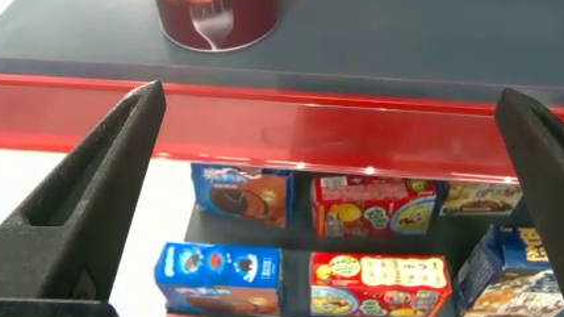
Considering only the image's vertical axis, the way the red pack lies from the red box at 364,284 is up.
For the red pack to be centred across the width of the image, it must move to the left.
